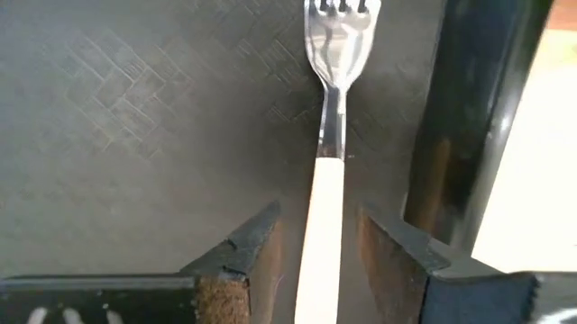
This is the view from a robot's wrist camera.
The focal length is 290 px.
What's the straight-line gap from fingertip to the handle at (x=317, y=292) in meters? No need to be exact.
Answer: 0.04 m
left/right + up/down from the tool axis to the fork at (x=339, y=19)
[meters] No need to be exact.
Answer: Right by 0.00 m and up by 0.07 m
